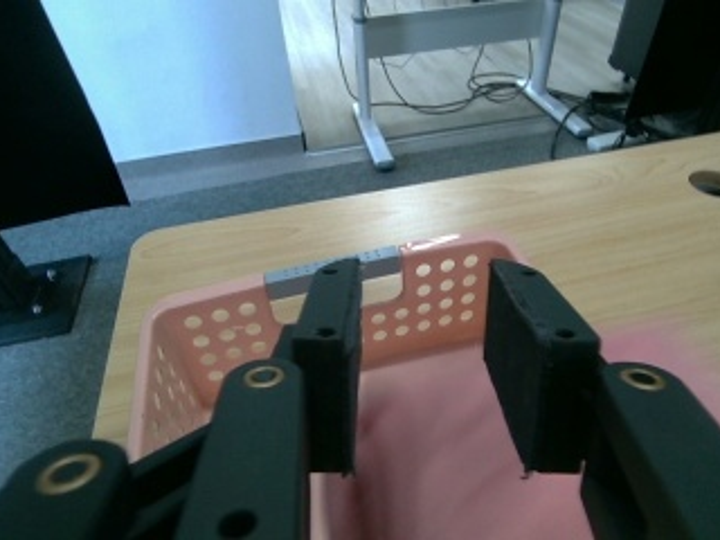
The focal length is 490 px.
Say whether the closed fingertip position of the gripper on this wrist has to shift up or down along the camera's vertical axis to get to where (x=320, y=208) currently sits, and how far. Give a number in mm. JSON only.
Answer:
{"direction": "up", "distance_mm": 66}

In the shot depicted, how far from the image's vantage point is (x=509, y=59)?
92.66 inches

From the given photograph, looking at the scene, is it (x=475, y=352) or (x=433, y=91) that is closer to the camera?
(x=475, y=352)

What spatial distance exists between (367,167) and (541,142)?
2.148ft

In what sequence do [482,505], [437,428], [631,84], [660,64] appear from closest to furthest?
[482,505] < [437,428] < [660,64] < [631,84]

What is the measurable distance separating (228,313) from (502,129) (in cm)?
181.2

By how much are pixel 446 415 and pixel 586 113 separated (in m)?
1.904

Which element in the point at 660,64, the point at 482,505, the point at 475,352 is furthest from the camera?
the point at 660,64

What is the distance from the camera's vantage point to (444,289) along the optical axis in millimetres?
304

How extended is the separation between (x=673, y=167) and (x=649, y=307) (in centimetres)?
21.6

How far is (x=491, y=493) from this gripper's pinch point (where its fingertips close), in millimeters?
189

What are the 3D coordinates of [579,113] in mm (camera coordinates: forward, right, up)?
(1864, 859, 611)

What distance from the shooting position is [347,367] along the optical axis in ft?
0.255

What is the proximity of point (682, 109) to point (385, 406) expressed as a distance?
1668 millimetres

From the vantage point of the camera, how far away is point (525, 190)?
18.32 inches

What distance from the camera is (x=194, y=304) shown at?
0.267m

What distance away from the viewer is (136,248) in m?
0.439

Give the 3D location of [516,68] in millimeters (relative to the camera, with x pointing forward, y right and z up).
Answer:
(2285, 746, 959)

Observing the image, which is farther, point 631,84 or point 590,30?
point 590,30

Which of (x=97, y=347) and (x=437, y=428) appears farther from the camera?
(x=97, y=347)

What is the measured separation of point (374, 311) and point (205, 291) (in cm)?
9.9

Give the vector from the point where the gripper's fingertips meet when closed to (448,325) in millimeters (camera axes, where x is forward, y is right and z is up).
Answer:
(209, 44, -29)

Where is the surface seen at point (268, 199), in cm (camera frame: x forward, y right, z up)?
(163.4, -29.9, 23.5)

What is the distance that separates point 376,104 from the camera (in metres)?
2.113

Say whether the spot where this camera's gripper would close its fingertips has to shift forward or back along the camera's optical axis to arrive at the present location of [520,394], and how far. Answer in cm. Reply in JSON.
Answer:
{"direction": "back", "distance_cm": 2.9}

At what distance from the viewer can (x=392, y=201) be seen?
1.534 ft

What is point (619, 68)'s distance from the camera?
6.460 feet
